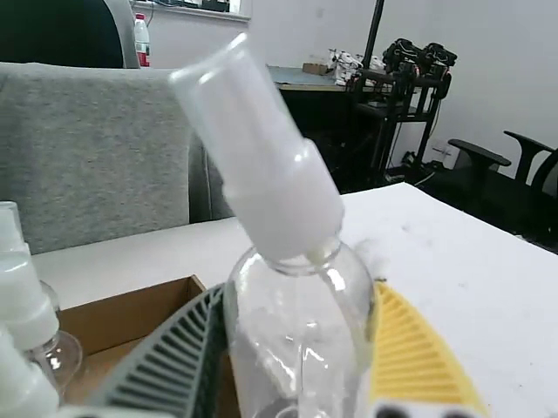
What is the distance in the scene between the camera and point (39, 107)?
39.9 centimetres

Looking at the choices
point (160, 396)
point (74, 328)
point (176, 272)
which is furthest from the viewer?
point (176, 272)

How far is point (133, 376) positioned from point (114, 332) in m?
0.271

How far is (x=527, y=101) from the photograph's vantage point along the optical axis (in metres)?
2.131

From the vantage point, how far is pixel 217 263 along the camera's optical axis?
48.2 centimetres

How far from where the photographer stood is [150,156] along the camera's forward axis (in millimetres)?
499

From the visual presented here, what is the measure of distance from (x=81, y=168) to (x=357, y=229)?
0.387 metres

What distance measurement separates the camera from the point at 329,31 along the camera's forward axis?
2936mm

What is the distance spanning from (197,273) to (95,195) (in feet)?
0.521

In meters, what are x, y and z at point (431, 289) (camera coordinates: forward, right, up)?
(0.484, 0.185, -0.097)

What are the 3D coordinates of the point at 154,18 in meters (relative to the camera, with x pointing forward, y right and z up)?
(2.423, -0.768, 1.179)

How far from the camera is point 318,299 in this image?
0.470 ft

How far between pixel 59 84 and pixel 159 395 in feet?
1.300

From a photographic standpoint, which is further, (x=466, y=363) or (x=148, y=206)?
(x=148, y=206)

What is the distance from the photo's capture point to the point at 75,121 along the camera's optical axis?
42.6 centimetres

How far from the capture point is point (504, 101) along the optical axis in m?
2.249

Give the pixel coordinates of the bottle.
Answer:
(301, 339)

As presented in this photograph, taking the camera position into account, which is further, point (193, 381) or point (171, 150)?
point (171, 150)
